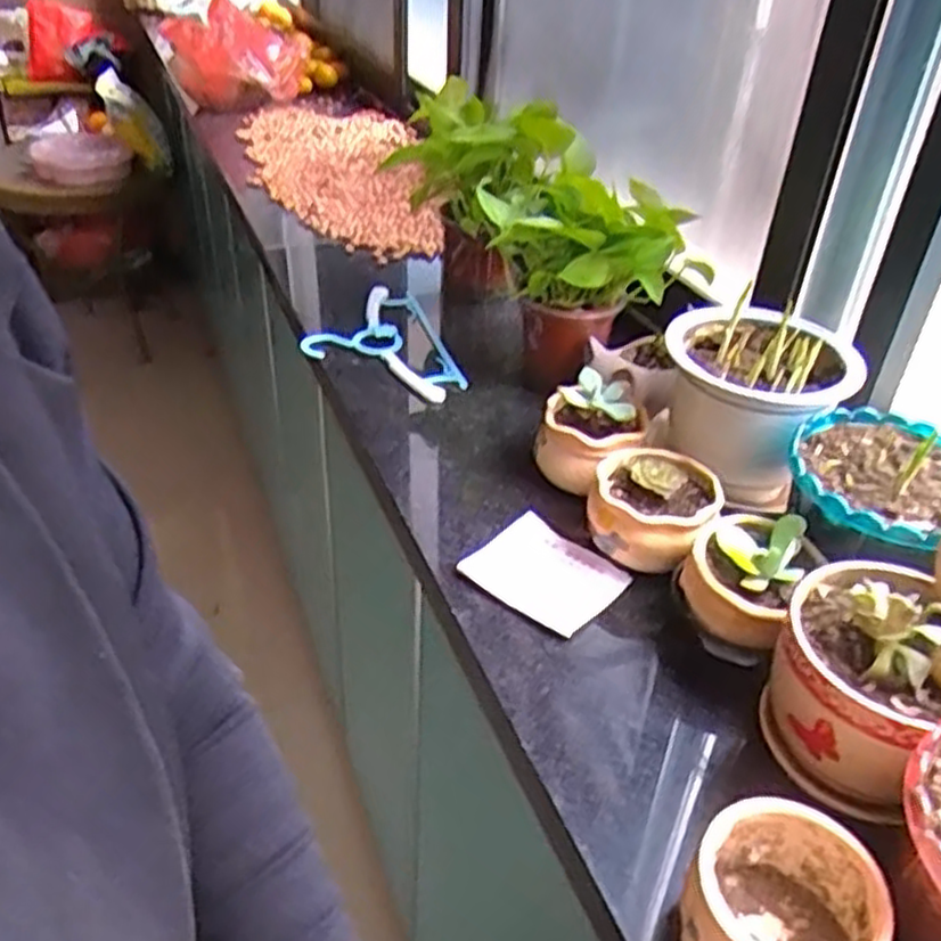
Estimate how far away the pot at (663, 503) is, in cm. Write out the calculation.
Endpoints: (585, 507), (722, 507)
Physical span ≈ 11.0 cm
Apparent span = 722 − 585 = 137 px
Focal length ≈ 850 px
Depth = focal length × physical span ÷ apparent span = 850 × 11.0 ÷ 137 = 68.2 cm
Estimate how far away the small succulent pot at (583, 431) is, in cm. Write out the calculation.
Endpoints: (538, 469), (628, 383)
Physical span ≈ 10.9 cm
Apparent span = √((628 − 538)² + (469 − 383)²) = 124 px
Depth = focal length × physical span ÷ apparent span = 850 × 10.9 ÷ 124 = 74.7 cm
